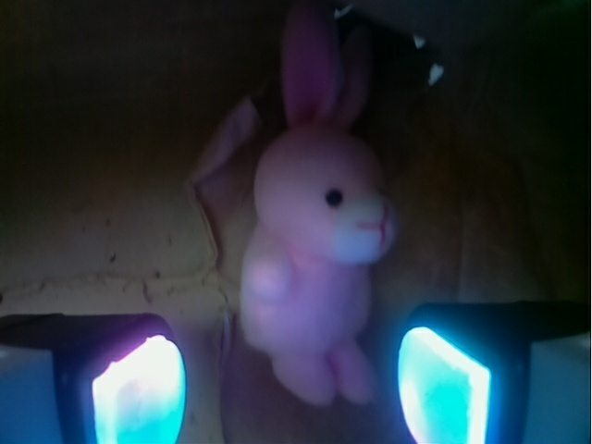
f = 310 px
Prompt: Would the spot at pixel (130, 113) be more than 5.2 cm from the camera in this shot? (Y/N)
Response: Y.

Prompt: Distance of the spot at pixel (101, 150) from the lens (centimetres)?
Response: Roughly 9.5 cm.

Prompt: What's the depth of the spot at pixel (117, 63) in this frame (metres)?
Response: Roughly 0.097 m.

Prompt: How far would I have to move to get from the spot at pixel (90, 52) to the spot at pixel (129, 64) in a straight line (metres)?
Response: Roughly 0.014 m.

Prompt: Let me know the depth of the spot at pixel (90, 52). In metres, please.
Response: Roughly 0.095 m.

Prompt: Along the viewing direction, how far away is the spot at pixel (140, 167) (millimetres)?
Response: Roughly 97 mm.

